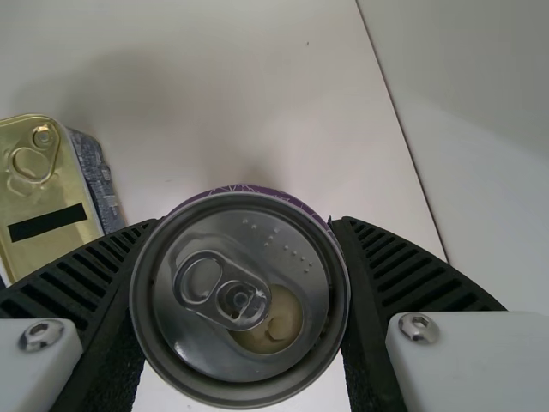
Could you check if the purple can at (240, 301) is closer to the camera than 100 millimeters? (Y/N)
(Use 'can't see it' if it's out of view.) Y
